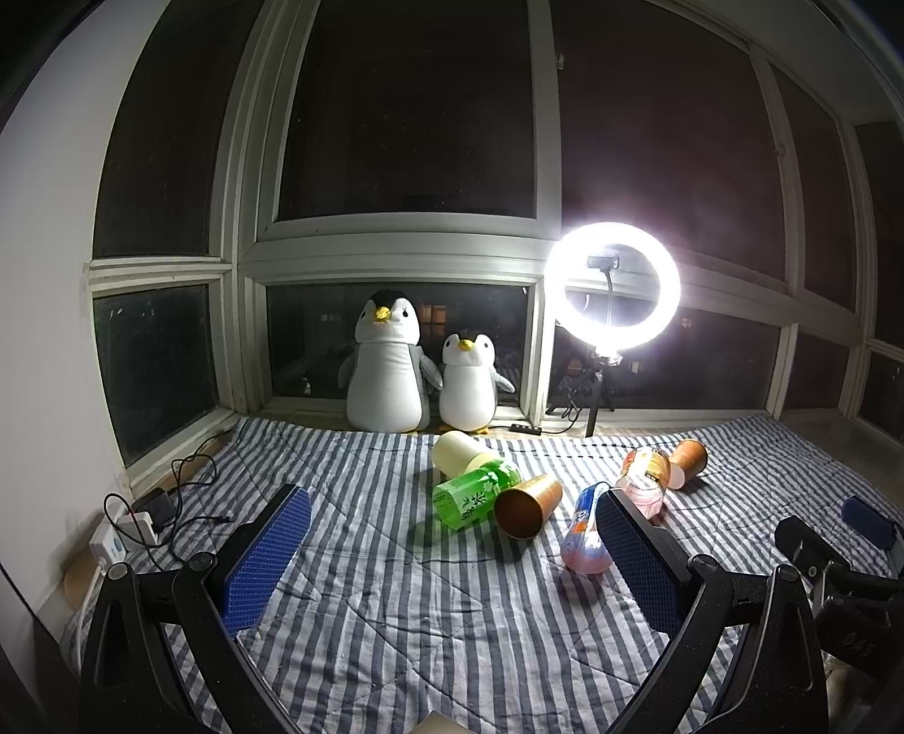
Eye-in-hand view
* **the green bottle at 466,498 width, estimated:** 63 millimeters
* **depth at the striped bed cover at 394,617:** 293 millimeters
* **approx. length of the green bottle at 466,498:** 126 millimeters
* **the green bottle at 466,498 depth from viewpoint:** 430 millimeters
